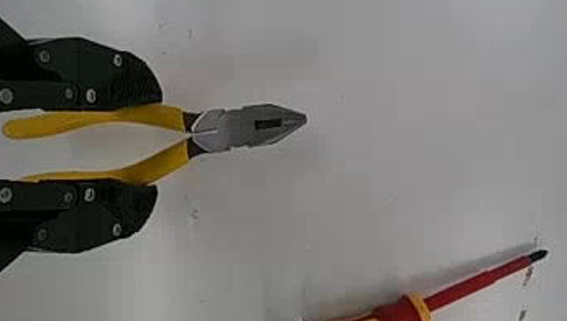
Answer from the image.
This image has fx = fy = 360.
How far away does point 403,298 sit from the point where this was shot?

approximately 26 cm

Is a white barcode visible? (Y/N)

N

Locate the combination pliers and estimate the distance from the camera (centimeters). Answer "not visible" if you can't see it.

248,125, 18 cm

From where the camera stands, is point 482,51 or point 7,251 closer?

point 7,251

